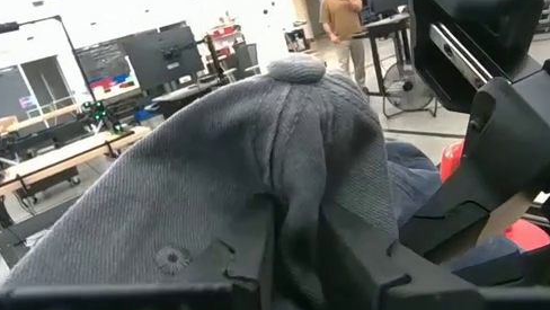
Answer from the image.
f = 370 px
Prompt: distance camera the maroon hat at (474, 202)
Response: I don't see a maroon hat.

Prompt: Taking depth into account, what's the distance between the grey hat at (273, 156) and point (83, 205)?
Response: I get 5.4 cm.

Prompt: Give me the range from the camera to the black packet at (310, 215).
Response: The camera can't see the black packet from here.

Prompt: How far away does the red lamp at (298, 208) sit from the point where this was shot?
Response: The camera can't see the red lamp from here.

Prompt: Hey, which is nearer the camera, point (444, 62) or point (522, 159)?
Response: Going with point (522, 159).

